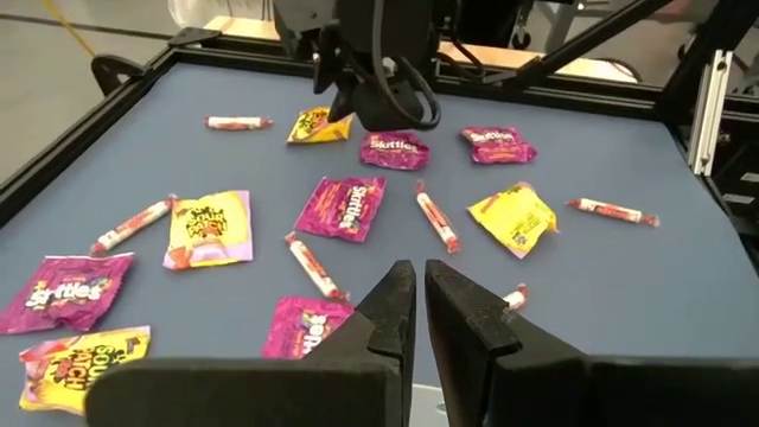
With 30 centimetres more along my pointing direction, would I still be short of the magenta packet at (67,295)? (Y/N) N.
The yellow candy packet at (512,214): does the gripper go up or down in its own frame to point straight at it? down
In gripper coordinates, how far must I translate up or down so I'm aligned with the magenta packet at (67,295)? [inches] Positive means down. 4.3
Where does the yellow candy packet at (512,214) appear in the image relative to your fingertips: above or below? Above.
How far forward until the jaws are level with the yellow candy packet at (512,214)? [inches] 10.3
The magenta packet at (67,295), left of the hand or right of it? left
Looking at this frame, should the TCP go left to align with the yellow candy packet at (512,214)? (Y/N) N.
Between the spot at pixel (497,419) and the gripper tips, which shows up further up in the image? The gripper tips.
